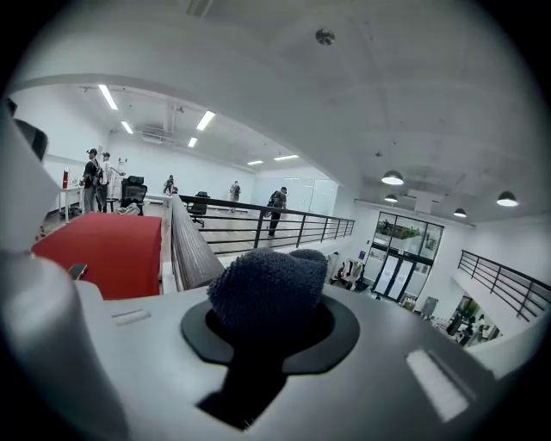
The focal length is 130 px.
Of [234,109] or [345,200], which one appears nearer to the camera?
[234,109]

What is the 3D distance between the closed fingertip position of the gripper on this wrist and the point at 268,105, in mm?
2025

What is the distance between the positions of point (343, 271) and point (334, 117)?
6322mm

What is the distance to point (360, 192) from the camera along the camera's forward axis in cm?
521.3

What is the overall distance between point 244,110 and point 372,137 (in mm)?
3153

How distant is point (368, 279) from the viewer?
17.122 ft

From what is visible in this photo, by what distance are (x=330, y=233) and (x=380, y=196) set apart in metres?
3.21

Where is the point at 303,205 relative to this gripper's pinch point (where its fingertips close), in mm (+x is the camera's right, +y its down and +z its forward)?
(1051, -448, 4700)

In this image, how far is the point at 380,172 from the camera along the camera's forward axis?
3.97m

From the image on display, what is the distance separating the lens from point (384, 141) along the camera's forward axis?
97.09 inches

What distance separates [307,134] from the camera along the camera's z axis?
204.8 cm

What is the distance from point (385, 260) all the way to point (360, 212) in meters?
2.61

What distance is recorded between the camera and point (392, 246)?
4692mm

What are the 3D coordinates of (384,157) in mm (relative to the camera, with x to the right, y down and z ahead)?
(3296, -1782, 3055)

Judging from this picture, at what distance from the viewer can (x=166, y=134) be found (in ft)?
11.91

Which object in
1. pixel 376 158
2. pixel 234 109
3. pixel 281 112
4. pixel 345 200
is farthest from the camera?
pixel 345 200

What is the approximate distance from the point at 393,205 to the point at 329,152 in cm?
440.2

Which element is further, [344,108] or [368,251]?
[368,251]

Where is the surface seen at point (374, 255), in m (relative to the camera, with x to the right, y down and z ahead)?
(4.726, 1.886, 5.165)

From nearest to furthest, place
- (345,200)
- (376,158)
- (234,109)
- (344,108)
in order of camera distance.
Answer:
(234,109) → (344,108) → (376,158) → (345,200)

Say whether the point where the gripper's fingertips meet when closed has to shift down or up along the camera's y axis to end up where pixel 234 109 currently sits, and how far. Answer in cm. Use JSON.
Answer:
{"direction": "up", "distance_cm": 127.9}

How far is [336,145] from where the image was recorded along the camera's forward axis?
278.8cm

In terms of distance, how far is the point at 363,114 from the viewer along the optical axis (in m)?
1.97

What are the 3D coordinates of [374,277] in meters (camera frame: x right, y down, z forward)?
(4.813, 3.009, 5.044)

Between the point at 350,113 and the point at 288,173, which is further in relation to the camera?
the point at 288,173

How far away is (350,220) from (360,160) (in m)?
2.52
